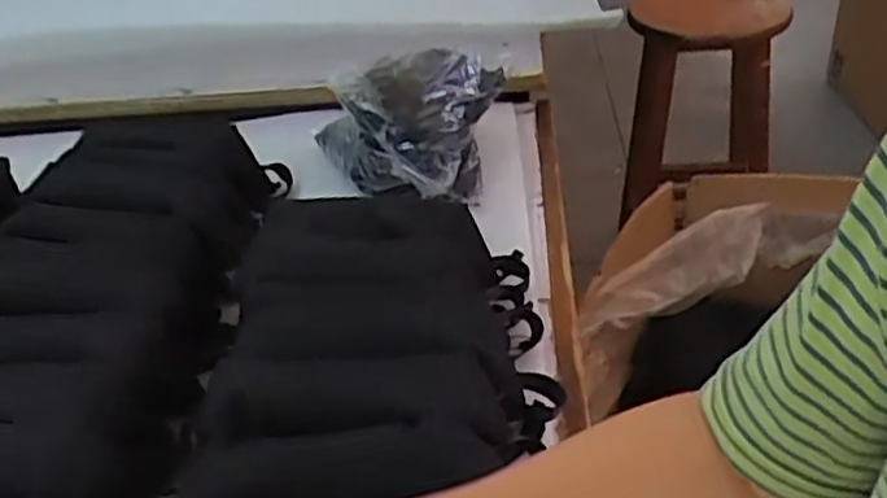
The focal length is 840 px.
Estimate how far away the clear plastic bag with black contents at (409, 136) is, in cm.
77.2
